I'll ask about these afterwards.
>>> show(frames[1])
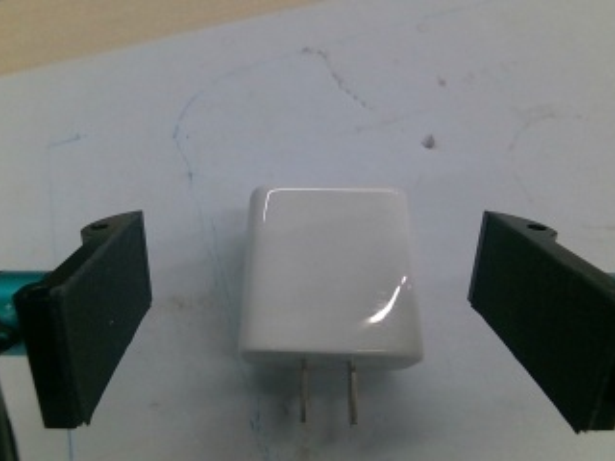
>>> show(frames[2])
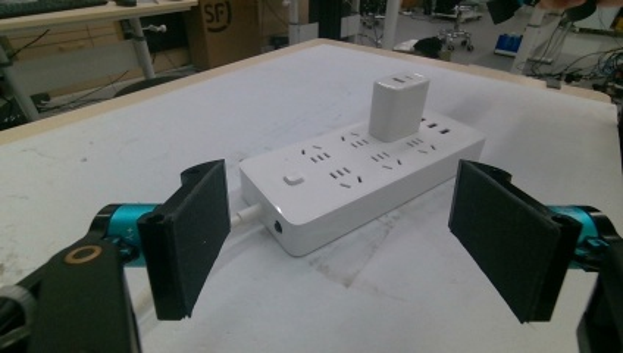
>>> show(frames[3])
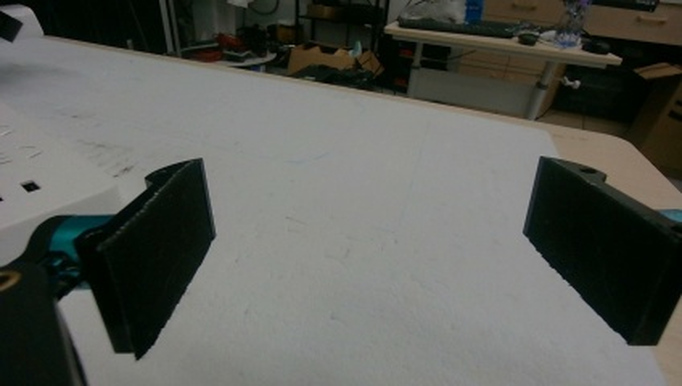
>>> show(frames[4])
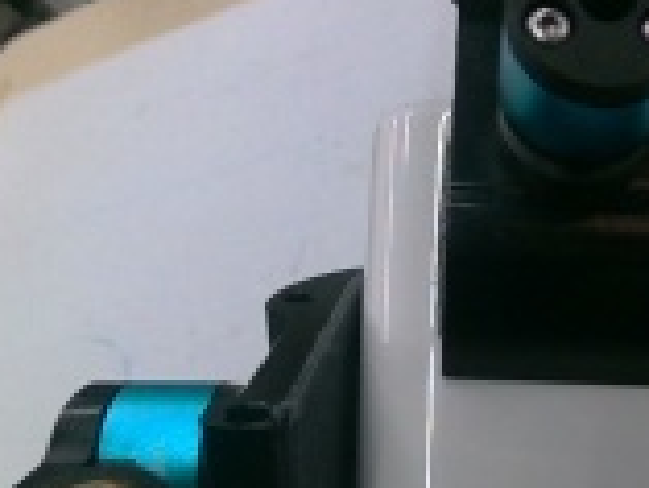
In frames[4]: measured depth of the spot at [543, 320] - 86 mm.
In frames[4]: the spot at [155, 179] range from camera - 408 mm.
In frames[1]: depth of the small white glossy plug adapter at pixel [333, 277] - 109 mm.
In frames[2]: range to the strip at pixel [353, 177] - 236 mm.
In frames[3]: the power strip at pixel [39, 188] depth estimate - 166 mm.
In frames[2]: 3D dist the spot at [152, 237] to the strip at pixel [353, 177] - 180 mm.
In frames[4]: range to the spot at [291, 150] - 360 mm.
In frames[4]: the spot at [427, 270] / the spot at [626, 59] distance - 31 mm.
